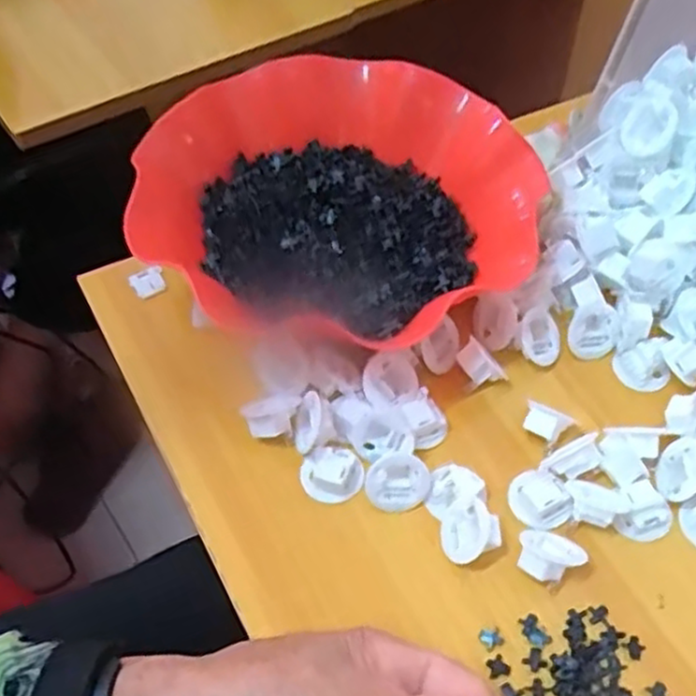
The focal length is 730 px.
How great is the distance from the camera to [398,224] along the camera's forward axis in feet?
1.49

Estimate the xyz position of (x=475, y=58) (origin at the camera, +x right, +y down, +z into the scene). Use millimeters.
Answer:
(124, -275, 746)

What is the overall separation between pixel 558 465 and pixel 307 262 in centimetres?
18.3

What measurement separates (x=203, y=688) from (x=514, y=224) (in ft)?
0.93

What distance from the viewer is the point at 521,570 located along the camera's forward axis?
1.118 ft

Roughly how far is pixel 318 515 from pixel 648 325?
0.683 ft

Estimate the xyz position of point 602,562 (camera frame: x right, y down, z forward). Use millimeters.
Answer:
(126, 106, 347)

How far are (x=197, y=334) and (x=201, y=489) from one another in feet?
0.32

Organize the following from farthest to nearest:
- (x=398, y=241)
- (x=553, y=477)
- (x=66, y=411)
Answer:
(x=66, y=411) > (x=398, y=241) > (x=553, y=477)

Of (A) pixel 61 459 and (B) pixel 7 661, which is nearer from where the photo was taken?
(B) pixel 7 661

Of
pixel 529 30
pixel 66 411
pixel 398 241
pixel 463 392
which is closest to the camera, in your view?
pixel 463 392

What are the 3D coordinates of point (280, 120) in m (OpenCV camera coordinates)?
(-0.040, -0.133, 0.460)

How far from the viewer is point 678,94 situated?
0.43 metres

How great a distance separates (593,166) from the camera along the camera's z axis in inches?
17.63

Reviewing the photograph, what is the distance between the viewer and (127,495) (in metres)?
0.86

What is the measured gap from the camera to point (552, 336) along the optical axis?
0.41 meters

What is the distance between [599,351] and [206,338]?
22.5cm

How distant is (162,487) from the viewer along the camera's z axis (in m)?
0.87

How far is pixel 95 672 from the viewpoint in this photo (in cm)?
26.7

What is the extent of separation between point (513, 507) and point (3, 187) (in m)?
0.50

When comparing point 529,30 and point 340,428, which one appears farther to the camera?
point 529,30

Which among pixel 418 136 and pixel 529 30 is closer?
pixel 418 136

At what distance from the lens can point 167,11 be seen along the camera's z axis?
675 millimetres
